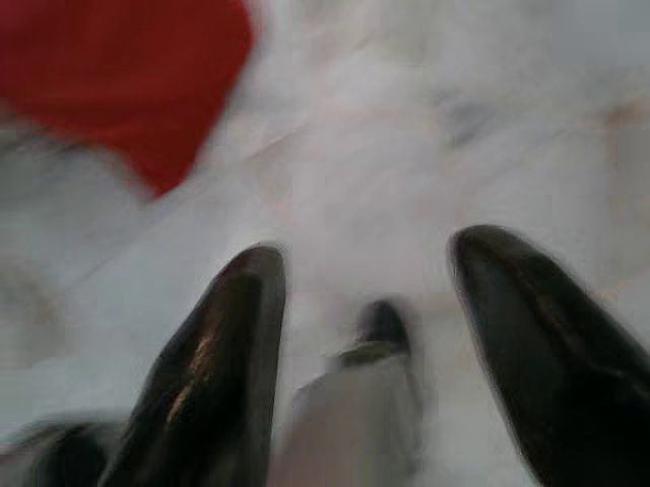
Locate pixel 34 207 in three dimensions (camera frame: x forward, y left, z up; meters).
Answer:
(0.864, 0.620, 0.062)

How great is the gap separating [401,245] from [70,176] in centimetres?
70.8

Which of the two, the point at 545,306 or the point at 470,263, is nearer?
the point at 545,306

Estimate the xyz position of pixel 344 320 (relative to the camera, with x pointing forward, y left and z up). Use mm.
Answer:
(637, -30, -130)

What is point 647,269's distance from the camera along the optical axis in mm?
573

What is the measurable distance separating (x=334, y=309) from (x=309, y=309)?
0.04 metres

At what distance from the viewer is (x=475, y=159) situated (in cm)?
62.6

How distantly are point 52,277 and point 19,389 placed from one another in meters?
0.23

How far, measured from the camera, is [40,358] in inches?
32.10

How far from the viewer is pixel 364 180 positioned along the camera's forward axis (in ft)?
2.14

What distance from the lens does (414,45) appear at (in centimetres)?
66.1

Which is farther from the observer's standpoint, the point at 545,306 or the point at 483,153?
the point at 483,153

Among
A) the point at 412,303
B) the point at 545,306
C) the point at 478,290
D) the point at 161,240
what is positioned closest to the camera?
the point at 545,306

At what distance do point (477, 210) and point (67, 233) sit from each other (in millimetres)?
803

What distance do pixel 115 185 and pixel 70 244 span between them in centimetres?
15.6

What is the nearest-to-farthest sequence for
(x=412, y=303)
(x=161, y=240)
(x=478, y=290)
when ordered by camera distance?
(x=478, y=290), (x=412, y=303), (x=161, y=240)

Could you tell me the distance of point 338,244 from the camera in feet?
2.13

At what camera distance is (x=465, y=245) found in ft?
0.30

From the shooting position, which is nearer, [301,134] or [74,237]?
[301,134]

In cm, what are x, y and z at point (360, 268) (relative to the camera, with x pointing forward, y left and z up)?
(64.2, -5.4, -4.9)

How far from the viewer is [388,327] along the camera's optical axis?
0.60m

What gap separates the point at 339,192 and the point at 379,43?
0.26 meters

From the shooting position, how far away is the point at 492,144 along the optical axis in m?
0.62
